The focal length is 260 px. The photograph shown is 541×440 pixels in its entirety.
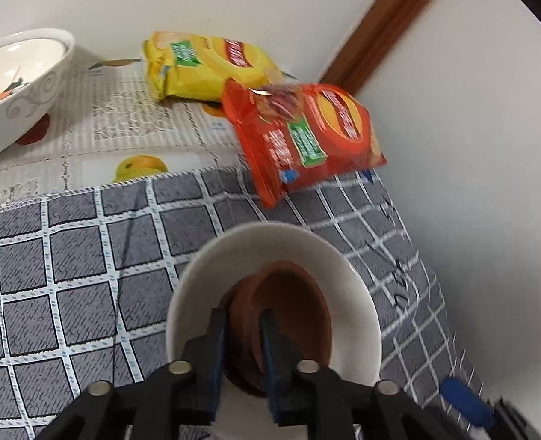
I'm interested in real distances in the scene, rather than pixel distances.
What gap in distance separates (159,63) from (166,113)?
5.6 centimetres

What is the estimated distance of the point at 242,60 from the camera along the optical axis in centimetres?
27.1

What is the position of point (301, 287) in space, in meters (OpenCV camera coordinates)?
(0.016, 0.033, 0.127)

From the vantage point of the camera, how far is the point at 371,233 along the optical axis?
0.897 feet

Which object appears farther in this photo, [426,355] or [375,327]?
[426,355]

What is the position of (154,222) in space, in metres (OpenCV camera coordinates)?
(-0.079, 0.001, 0.168)

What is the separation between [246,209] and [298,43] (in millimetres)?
354

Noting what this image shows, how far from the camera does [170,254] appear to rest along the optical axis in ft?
0.539

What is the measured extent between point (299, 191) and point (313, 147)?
5.2 centimetres

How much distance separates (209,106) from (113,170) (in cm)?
14.2

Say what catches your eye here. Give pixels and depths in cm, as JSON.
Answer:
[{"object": "yellow chip bag", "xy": [203, 63], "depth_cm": 22.9}, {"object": "white bowl", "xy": [359, 295], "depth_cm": 15.2}, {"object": "red chip bag", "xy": [311, 132], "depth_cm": 22.5}]

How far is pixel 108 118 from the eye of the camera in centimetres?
20.2

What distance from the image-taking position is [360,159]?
0.266 meters

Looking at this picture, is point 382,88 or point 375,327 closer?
point 375,327

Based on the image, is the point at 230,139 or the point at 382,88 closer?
the point at 230,139

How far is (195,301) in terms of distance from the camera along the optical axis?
0.112 meters

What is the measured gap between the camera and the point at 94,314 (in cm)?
12.2

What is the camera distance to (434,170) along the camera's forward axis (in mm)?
381
